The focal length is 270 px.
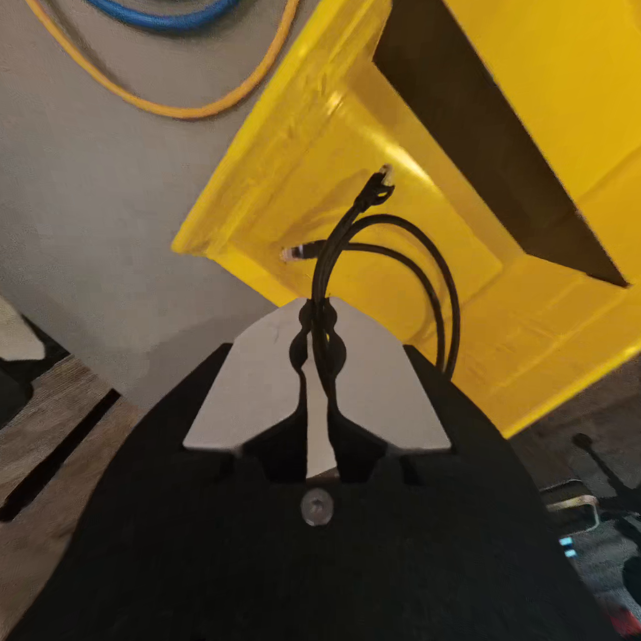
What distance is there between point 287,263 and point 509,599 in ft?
0.646

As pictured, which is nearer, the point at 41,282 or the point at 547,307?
the point at 547,307

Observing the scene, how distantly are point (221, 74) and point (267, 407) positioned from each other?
8.03 inches

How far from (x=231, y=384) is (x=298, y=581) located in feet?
0.161

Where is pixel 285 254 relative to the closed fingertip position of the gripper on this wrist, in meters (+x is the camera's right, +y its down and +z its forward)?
(-0.025, -0.039, 0.057)

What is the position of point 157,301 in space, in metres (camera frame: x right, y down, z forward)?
(-0.137, -0.016, 0.225)

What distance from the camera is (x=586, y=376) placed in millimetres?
149

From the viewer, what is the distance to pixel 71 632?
0.119 feet

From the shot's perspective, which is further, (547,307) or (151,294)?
(151,294)

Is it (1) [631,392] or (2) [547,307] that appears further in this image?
(1) [631,392]

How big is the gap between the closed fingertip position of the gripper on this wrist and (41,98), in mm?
214

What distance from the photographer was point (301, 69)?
92 millimetres

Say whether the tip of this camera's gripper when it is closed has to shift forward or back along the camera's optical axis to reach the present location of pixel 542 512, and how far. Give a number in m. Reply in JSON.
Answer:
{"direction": "back", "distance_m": 0.091}

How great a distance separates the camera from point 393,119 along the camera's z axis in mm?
178

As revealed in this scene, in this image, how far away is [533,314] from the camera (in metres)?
0.186

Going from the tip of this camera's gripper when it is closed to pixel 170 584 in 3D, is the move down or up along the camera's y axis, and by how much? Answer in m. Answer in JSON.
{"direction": "down", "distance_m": 0.049}

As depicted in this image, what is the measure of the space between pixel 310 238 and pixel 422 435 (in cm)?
17.2

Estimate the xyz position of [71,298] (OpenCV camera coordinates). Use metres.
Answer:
(-0.203, -0.018, 0.220)

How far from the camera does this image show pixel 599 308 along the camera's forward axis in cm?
15.9

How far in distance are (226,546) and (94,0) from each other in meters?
0.251

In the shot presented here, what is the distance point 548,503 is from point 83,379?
5.835 feet

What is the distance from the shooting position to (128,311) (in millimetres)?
228

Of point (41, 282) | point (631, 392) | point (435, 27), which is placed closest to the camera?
point (435, 27)

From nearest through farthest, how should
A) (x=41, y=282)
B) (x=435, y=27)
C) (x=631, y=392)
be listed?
1. (x=435, y=27)
2. (x=41, y=282)
3. (x=631, y=392)

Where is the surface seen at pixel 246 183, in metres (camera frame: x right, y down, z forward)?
(-0.034, -0.063, 0.123)

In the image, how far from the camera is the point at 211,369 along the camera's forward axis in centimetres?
8.4

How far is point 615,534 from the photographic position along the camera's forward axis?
1741 mm
